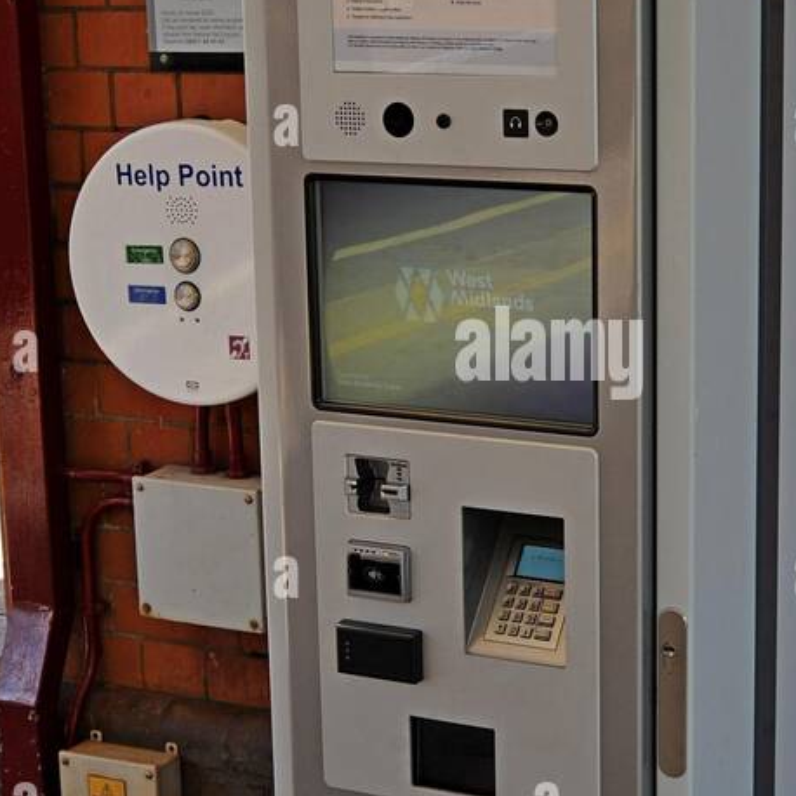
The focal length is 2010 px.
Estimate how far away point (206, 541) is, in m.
4.129
